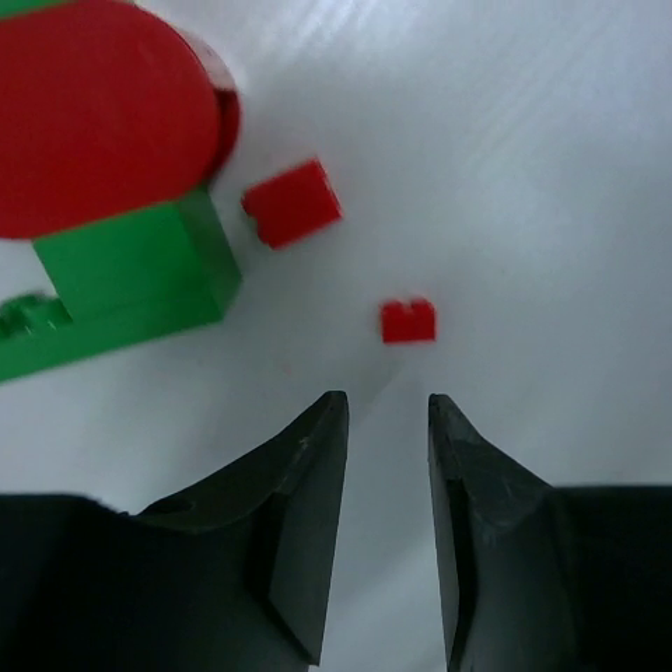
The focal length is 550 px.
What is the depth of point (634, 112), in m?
0.147
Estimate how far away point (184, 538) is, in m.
0.046
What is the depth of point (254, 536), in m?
0.065
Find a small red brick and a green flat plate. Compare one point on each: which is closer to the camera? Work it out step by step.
Small red brick: pixel (406, 319), depth ≈ 15.5 cm
Green flat plate: pixel (11, 338), depth ≈ 11.9 cm
Comparison: 11.9 < 15.5
Closer to the camera: green flat plate
